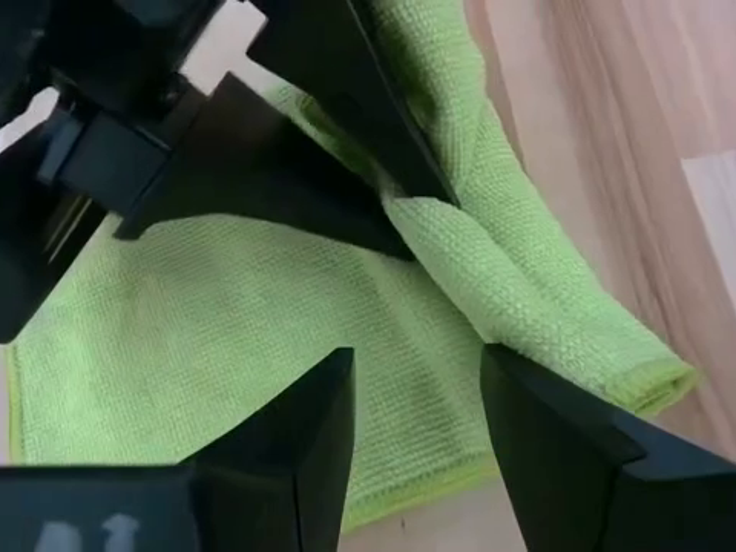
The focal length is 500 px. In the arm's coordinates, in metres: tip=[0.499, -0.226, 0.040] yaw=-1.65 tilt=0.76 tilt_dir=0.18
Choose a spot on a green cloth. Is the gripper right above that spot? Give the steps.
Green cloth: at (192, 315)
Spot straight below the gripper: (433, 392)
Offset right in the image ≈ -0.082 m
Offset up in the image ≈ 0.031 m
Image right, in the arm's axes = (cos(yaw), sin(yaw)) = (cos(-1.65), sin(-1.65)) = (-0.079, -0.997)
Image up, in the arm's axes = (-sin(yaw), cos(yaw)) = (0.997, -0.079)
Move = offset right × image right + offset up × image up = -0.082 × (-0.079, -0.997) + 0.031 × (0.997, -0.079) = (0.037, 0.079) m
Goal = tip + move = (0.499, -0.226) + (0.037, 0.079) = (0.536, -0.147) m
Length of the move = √(0.037² + 0.079²) = 0.087 m
Lined up (within 0.02 m)? 0.087 ≥ 0.02, so no
